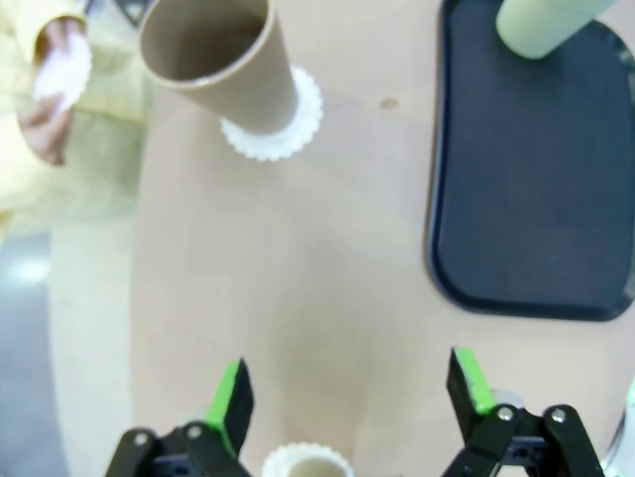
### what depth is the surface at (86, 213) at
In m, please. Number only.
0.463

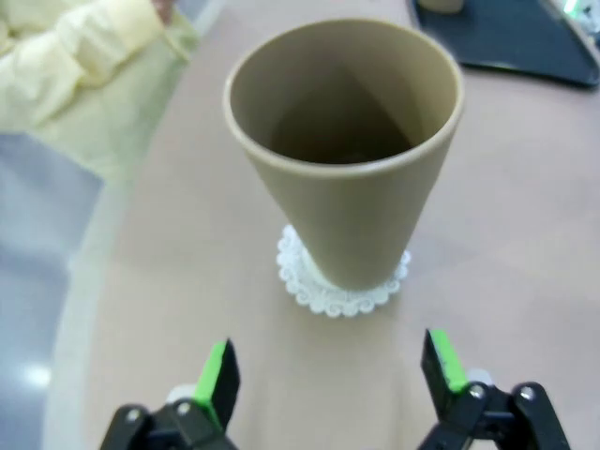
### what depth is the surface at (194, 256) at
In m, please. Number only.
0.264

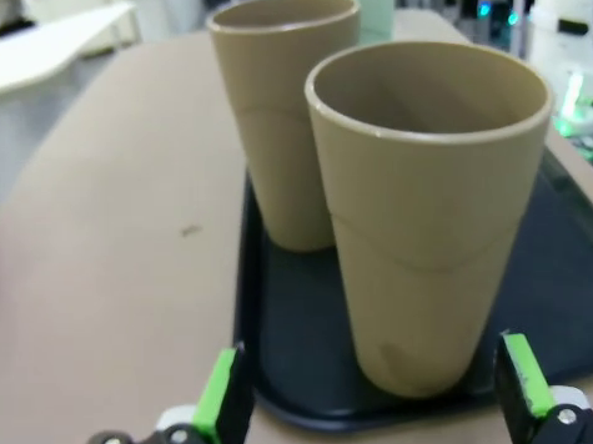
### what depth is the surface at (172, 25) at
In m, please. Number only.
3.562

